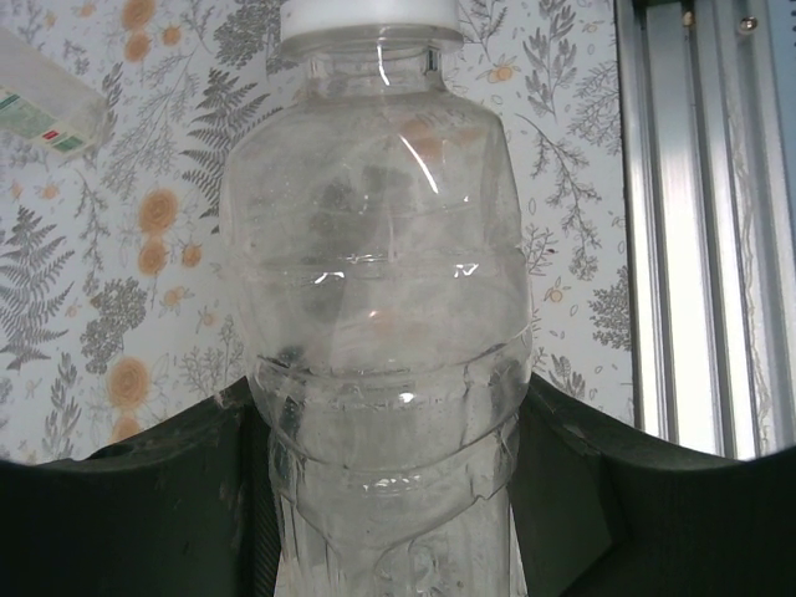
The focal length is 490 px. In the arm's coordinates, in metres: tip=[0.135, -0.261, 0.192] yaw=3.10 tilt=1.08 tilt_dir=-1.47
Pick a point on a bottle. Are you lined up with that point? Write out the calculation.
Bottle: pixel (371, 208)
Where the gripper would land if it went straight down: (397, 360)
Offset right in the image ≈ 0.019 m, after correcting for the viewing angle (in raw pixels, the point is left of the landing spot)
Offset up in the image ≈ 0.018 m
Image right, in the arm's axes = (cos(yaw), sin(yaw)) = (cos(3.10), sin(3.10)) = (-0.999, 0.042)
Image up, in the arm's axes = (-sin(yaw), cos(yaw)) = (-0.042, -0.999)
Move = offset right × image right + offset up × image up = 0.019 × (-0.999, 0.042) + 0.018 × (-0.042, -0.999) = (-0.020, -0.017) m
Goal = tip + move = (0.135, -0.261) + (-0.020, -0.017) = (0.115, -0.278) m
Distance to move = √((-0.020)² + (-0.017)²) = 0.026 m
Lined up (within 0.02 m)? 0.026 ≥ 0.02, so no
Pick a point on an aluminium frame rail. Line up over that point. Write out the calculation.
Aluminium frame rail: pixel (705, 174)
Where the gripper would land if it went straight down: (397, 360)
Offset right in the image ≈ 0.150 m
Offset up in the image ≈ 0.128 m
Image right, in the arm's axes = (cos(yaw), sin(yaw)) = (cos(3.10), sin(3.10)) = (-0.999, 0.042)
Image up, in the arm's axes = (-sin(yaw), cos(yaw)) = (-0.042, -0.999)
Move = offset right × image right + offset up × image up = 0.150 × (-0.999, 0.042) + 0.128 × (-0.042, -0.999) = (-0.155, -0.122) m
Goal = tip + move = (0.135, -0.261) + (-0.155, -0.122) = (-0.020, -0.383) m
Distance to move = √((-0.155)² + (-0.122)²) = 0.197 m
Lined up already (within 0.02 m)? 0.197 ≥ 0.02, so no
